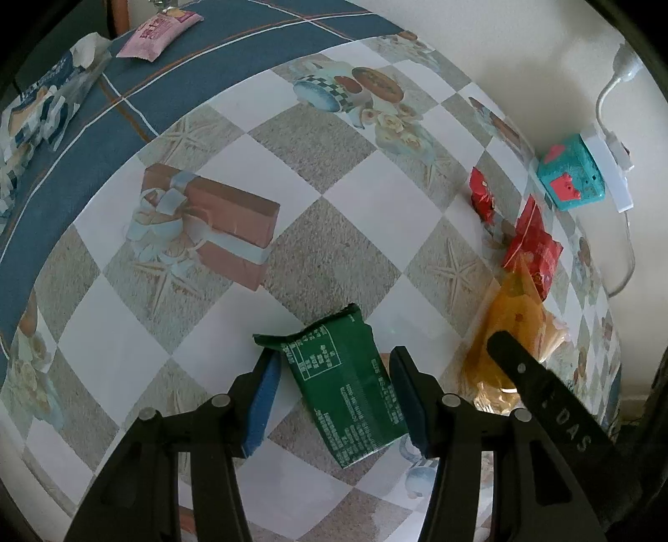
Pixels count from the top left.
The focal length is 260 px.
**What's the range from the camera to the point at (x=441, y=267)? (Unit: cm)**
Approximately 15.8 centimeters.

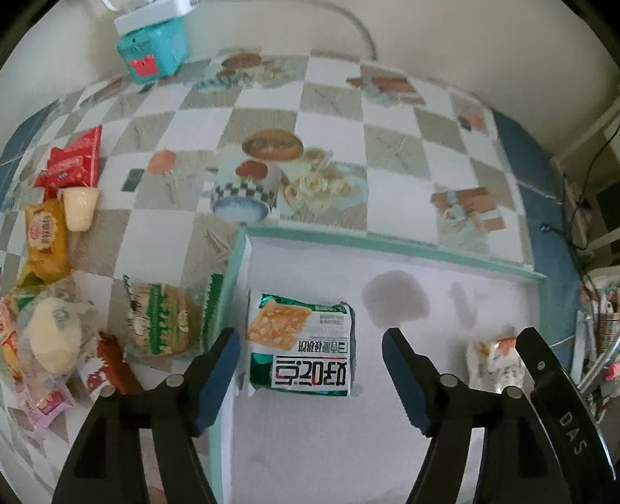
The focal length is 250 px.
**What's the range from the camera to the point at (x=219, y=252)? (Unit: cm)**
Approximately 16.7 centimeters.

